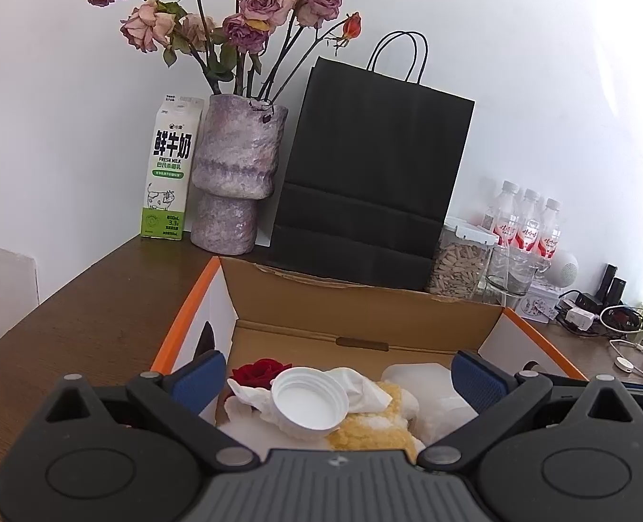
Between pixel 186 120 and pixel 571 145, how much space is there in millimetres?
756

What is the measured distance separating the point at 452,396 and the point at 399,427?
6.1 cm

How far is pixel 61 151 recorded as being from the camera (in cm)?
56.7

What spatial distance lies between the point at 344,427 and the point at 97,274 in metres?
0.36

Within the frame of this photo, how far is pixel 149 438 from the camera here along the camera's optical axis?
59 mm

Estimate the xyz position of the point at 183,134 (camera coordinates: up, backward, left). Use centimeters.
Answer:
(19.5, -49.4, 21.5)

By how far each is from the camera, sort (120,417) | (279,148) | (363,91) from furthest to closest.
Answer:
(279,148) → (363,91) → (120,417)

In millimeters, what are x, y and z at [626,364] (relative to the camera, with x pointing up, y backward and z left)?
(-178, -421, -523)

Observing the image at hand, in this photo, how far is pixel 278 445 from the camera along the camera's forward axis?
157mm

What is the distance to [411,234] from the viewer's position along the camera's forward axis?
0.53 metres

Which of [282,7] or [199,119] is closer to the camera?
[282,7]

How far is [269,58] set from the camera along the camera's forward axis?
19.27 inches

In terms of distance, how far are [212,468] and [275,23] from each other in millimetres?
465

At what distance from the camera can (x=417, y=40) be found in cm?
53.5

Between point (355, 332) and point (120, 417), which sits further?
point (355, 332)

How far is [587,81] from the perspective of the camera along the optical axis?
55.0 cm

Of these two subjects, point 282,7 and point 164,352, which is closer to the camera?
point 164,352

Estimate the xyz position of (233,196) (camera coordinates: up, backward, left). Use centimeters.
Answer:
(9.4, -50.1, 12.9)

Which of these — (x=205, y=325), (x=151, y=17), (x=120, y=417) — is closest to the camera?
(x=120, y=417)

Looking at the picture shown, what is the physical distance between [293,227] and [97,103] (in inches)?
18.87

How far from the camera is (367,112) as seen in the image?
0.49m

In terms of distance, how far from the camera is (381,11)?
517 mm

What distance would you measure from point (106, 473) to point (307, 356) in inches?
11.28
